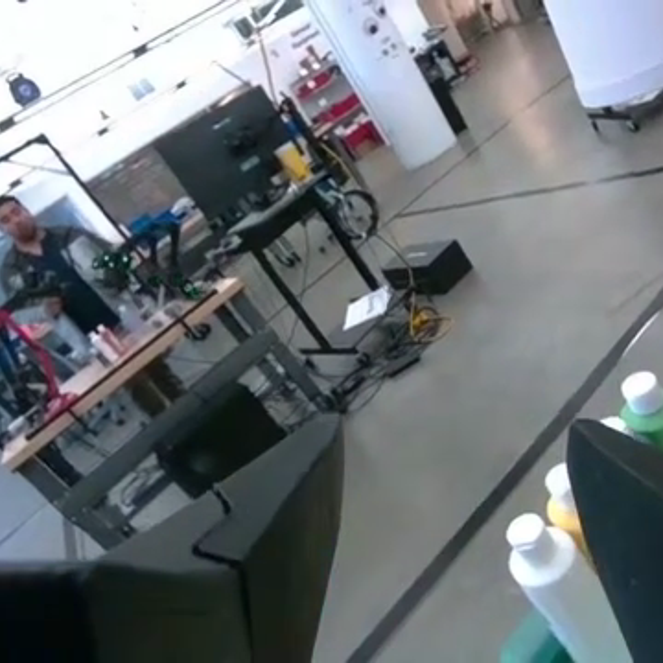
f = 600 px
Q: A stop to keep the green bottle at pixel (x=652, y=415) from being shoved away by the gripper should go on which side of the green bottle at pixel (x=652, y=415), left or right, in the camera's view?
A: right
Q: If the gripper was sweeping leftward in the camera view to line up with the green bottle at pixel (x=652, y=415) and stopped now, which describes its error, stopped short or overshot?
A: overshot
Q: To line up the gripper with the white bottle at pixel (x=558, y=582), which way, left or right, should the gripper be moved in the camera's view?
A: right
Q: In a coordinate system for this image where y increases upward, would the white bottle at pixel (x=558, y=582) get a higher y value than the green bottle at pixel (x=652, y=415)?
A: no
